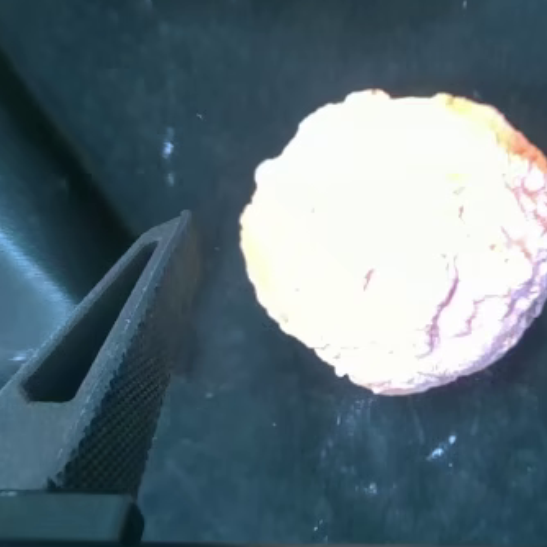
Query: Not the length, the width: how wide is the round pinkish cream puff, in centimetres? Roughly is fine. Just the number.
Result: 7
Query: please estimate depth for the round pinkish cream puff
[centimetres] Roughly is fine. Just the number.
Result: 10
